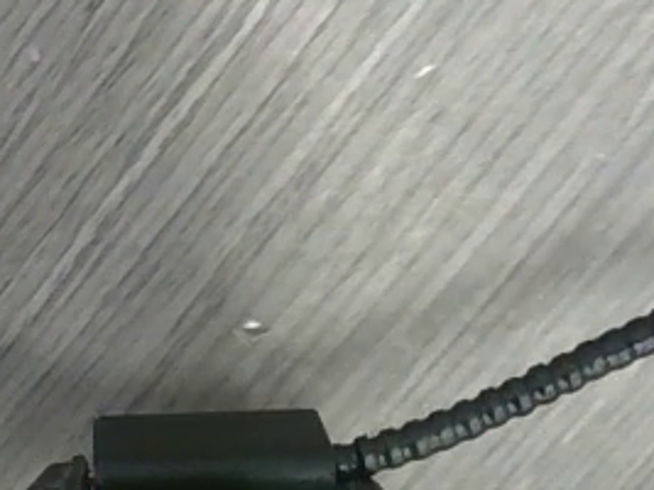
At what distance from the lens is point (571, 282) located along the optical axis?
168 mm

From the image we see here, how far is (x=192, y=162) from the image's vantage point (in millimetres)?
153

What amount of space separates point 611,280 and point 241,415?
0.211ft

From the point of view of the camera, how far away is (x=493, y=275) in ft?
0.542

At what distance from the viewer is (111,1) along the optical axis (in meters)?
0.145

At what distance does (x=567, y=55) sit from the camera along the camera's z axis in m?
0.159

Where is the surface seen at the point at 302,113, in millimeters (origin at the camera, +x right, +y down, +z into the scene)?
(-4, -18, 154)

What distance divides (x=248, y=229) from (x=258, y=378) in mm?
23

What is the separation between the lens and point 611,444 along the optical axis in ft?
0.577

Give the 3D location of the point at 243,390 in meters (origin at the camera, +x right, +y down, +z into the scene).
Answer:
(-0.013, 0.023, 0.162)

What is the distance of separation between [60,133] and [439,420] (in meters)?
0.066

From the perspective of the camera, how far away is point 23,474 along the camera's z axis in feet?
0.520

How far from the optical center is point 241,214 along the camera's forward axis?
0.511ft

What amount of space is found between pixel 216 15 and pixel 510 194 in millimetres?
51

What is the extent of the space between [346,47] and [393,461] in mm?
58

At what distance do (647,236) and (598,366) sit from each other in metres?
0.030

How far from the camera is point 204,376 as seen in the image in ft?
0.526

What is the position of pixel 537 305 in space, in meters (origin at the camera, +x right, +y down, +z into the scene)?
(0.032, 0.010, 0.168)
